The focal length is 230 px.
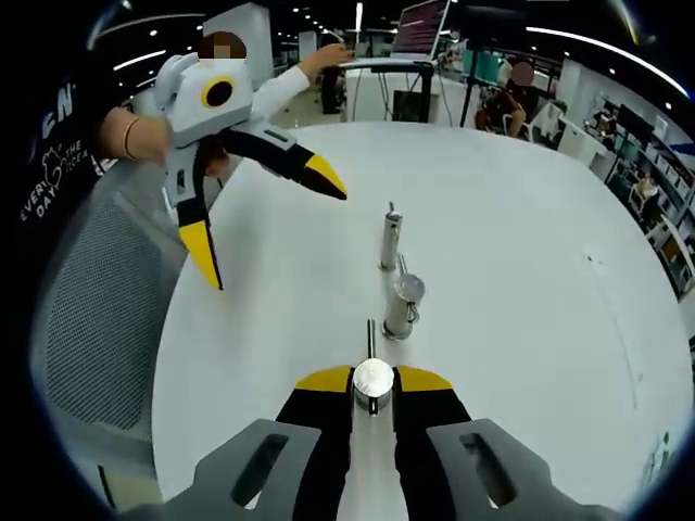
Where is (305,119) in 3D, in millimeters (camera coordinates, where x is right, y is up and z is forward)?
(-798, 2024, 2690)

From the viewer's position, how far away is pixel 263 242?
24.2 cm

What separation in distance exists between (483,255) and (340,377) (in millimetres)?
208

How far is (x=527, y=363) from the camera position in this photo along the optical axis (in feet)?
0.508

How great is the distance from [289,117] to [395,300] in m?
3.684

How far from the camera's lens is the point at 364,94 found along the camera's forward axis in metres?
1.566

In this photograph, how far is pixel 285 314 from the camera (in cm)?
19.0

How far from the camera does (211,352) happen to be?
6.40 inches

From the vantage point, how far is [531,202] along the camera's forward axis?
30.4 cm

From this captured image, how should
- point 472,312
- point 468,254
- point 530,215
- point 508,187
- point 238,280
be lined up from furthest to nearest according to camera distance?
point 508,187
point 530,215
point 468,254
point 238,280
point 472,312

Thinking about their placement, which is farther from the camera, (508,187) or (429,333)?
(508,187)

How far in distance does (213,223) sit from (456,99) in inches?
81.21

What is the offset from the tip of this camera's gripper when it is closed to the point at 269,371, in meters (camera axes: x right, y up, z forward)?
(-0.078, -0.024, 0.033)

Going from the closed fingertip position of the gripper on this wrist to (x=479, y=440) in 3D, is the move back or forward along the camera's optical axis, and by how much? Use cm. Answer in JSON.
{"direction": "back", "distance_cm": 8.3}

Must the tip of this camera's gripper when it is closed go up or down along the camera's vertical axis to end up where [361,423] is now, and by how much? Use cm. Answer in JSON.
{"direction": "down", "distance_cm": 5.3}

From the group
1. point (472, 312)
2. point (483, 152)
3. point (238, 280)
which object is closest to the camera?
point (472, 312)

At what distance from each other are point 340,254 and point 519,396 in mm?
220

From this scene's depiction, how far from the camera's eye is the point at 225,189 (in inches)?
12.49

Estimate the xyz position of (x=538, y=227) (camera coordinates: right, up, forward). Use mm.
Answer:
(261, 55, 265)

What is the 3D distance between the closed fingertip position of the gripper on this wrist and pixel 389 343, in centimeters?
5.2

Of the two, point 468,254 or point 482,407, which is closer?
point 482,407

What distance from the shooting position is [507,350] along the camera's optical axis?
0.165 meters

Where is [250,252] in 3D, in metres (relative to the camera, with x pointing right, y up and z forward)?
(-0.125, 0.013, 0.234)

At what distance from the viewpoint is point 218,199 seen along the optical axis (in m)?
0.302

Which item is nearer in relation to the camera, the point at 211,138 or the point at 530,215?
the point at 211,138

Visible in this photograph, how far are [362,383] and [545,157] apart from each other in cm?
75.8

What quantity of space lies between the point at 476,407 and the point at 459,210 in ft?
0.771
